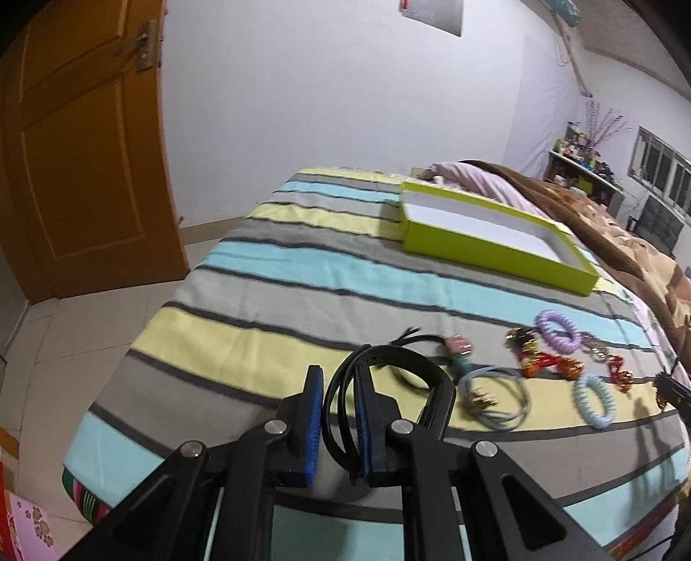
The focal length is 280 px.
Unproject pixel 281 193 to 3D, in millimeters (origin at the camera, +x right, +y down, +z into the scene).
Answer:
(-89, -123, 371)

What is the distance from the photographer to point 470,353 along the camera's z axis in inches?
6.69

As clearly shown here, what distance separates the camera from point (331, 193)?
0.387 meters

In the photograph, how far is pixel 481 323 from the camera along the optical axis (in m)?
0.205

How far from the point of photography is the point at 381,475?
5.8 centimetres

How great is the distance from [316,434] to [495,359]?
0.158 metres

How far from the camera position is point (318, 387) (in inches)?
3.78

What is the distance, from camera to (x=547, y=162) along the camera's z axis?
5.891 feet

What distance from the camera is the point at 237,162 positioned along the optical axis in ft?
3.599

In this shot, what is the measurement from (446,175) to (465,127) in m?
0.980

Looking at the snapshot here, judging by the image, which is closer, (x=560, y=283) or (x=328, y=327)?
(x=328, y=327)

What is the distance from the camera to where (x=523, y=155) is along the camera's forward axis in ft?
5.461

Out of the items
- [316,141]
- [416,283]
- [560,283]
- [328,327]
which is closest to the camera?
[328,327]

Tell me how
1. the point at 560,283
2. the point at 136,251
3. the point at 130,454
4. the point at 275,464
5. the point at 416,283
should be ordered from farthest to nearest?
1. the point at 136,251
2. the point at 560,283
3. the point at 416,283
4. the point at 130,454
5. the point at 275,464

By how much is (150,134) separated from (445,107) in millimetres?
1407

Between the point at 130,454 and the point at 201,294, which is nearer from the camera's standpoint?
the point at 130,454

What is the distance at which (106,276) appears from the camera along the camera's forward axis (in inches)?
32.56

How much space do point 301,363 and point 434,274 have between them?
0.498ft

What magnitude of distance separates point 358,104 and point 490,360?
1297 millimetres

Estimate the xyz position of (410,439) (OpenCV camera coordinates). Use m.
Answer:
(0.019, 0.044, 0.067)

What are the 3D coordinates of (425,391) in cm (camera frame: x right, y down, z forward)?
(4.9, 6.6, 15.3)

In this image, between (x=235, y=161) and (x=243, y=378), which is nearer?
(x=243, y=378)

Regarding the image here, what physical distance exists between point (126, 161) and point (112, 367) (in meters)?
0.669
